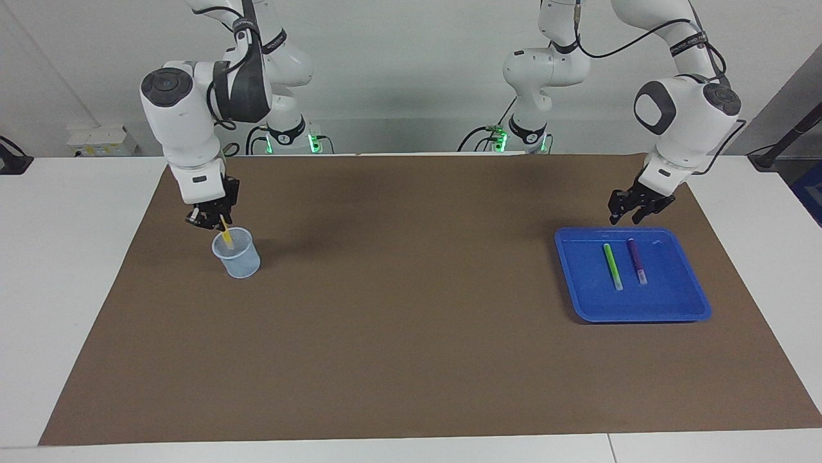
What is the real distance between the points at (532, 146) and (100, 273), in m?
1.313
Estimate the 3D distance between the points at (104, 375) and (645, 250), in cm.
132.3
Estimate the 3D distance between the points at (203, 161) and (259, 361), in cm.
45.6
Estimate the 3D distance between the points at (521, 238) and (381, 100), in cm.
106.8
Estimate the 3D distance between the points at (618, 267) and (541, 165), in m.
0.385
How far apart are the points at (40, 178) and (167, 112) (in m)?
0.944
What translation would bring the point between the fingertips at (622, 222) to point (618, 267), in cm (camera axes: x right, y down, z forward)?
1.9, 11.4, 5.4
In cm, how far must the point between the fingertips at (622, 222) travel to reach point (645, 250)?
16.3
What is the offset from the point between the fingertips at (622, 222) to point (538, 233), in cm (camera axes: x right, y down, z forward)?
-16.6, 2.7, 11.8
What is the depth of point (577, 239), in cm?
105.3
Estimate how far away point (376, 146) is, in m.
2.037
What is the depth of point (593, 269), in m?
1.012
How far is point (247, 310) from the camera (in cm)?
93.6
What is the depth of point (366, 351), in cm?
88.3
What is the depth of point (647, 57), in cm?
169.3
